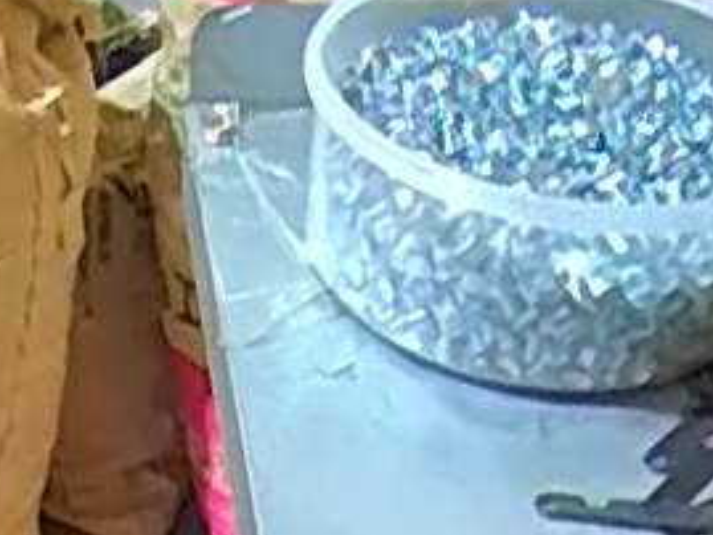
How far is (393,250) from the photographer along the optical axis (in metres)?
0.488

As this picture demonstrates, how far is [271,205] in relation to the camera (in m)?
0.567

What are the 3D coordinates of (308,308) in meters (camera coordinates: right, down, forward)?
(-0.015, 0.013, 0.517)

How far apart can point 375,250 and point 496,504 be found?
8.4cm

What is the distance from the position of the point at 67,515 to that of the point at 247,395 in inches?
43.37

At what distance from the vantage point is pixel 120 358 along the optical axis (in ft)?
5.289

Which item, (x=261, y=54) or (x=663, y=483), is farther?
(x=261, y=54)

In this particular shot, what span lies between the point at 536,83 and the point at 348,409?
0.126 m

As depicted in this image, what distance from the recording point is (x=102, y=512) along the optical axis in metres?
1.559

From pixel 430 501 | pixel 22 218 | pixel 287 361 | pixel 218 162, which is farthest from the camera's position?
pixel 22 218

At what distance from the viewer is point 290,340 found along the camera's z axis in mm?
507

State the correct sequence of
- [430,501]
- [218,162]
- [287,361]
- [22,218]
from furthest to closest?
[22,218] → [218,162] → [287,361] → [430,501]

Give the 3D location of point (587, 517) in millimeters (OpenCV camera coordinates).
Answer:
(60, 66, 451)

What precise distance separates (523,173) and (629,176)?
0.101ft

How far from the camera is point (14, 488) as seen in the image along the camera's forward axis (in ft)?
4.369

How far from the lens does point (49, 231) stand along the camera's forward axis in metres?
1.279

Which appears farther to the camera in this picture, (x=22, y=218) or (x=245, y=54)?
(x=22, y=218)

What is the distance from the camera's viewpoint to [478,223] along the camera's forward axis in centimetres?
47.8

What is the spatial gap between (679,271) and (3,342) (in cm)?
85.8

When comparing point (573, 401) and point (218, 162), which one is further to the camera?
point (218, 162)

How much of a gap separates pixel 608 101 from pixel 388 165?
0.266 ft

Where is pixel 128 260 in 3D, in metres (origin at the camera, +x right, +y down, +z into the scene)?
(-0.218, -0.006, 1.604)

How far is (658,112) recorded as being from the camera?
0.533 m
